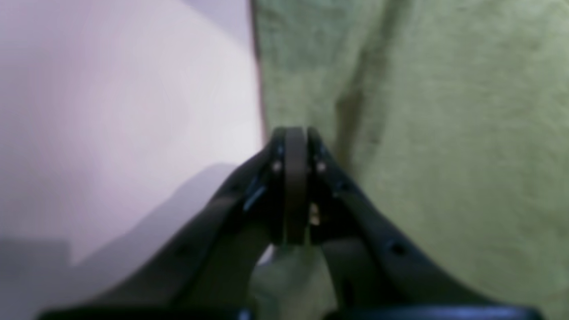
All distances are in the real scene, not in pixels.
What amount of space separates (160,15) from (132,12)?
14mm

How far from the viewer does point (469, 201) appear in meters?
0.194

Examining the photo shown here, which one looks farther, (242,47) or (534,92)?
(534,92)

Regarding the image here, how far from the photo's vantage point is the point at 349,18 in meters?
0.186

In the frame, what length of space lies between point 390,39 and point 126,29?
0.166 m

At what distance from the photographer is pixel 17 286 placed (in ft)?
0.401

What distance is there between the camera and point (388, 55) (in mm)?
190

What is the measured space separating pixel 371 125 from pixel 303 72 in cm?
5.6

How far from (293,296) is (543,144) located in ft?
0.766

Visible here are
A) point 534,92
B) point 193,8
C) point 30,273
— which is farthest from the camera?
point 534,92

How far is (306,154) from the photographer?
10.5 cm

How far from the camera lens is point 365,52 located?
18.6cm

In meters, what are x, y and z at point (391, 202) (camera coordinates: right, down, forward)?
(0.070, 0.028, 0.178)

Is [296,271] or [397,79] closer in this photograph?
[296,271]

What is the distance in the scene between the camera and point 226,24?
0.536ft

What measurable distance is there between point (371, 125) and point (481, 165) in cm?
9.5

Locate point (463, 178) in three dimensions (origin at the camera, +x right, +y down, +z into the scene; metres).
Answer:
(0.130, 0.013, 0.195)

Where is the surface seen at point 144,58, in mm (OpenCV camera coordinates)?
(-75, -54, 149)

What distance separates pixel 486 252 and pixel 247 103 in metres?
0.195

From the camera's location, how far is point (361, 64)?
0.184 m

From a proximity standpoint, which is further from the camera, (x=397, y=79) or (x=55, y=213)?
(x=397, y=79)

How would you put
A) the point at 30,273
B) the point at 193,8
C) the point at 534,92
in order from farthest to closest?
the point at 534,92 → the point at 193,8 → the point at 30,273

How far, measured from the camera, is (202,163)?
14.9 cm
